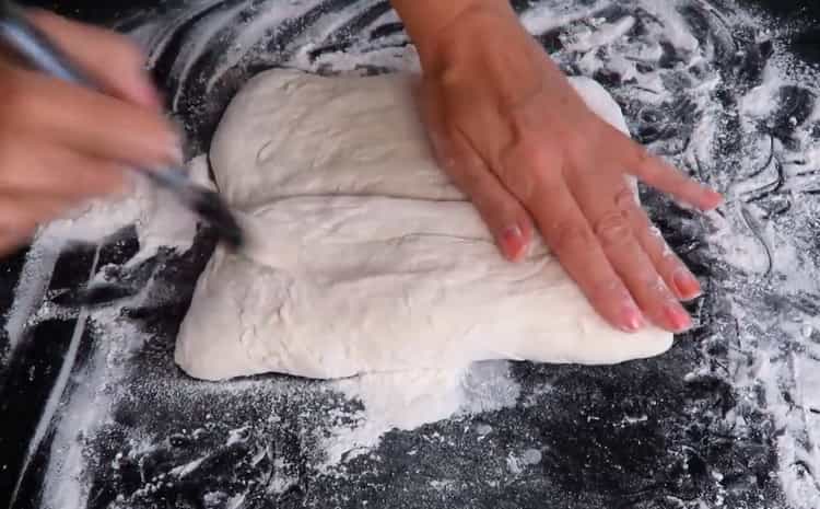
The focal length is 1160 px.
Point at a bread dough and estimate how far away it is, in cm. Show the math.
Location: (372, 250)
Edge pixels: (219, 188), (669, 346)
Apparent span = √((669 − 219)² + (346 − 188)²) = 477 px
Actual span ≈ 24.0 cm
Distance from the camera = focal length × actual span ÷ apparent span = 1160 × 24.0 ÷ 477 = 58.4 cm
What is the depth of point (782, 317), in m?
0.615
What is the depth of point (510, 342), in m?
0.570
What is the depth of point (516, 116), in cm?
58.3
